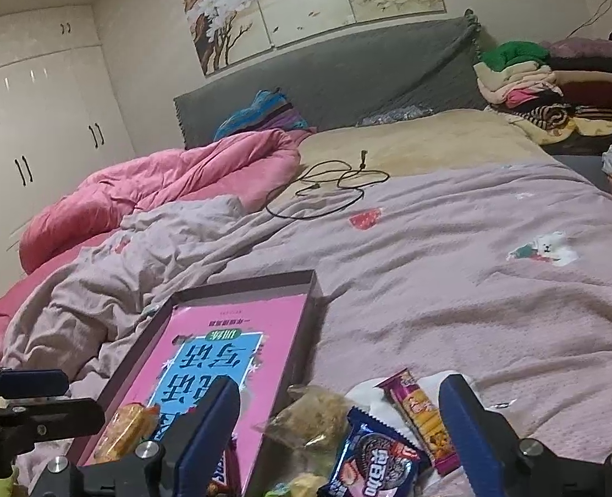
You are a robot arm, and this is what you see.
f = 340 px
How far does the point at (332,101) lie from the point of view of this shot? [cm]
Approximately 200.3 centimetres.
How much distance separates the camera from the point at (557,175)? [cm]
Approximately 53.3 centimetres.
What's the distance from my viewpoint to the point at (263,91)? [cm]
Approximately 211.4 centimetres.
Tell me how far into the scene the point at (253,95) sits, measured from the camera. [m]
Approximately 2.150 metres.
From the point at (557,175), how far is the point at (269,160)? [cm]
Approximately 82.7 centimetres.
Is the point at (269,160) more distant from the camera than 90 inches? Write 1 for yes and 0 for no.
0
